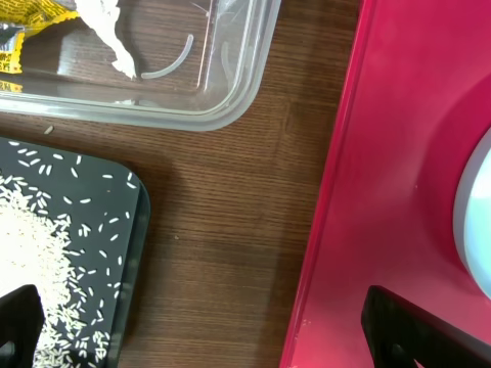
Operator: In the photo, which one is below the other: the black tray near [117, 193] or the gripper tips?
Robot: The gripper tips.
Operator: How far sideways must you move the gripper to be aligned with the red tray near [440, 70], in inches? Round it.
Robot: 6 in to the right.
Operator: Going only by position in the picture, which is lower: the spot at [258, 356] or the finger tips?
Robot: The spot at [258, 356].
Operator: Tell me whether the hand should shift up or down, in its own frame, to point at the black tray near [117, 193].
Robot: Down.
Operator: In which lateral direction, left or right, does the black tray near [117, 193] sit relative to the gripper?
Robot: Left.
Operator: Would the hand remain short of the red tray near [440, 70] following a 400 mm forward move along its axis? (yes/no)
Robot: No.
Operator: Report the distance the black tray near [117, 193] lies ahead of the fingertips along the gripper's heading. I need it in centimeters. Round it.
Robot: About 12 cm.
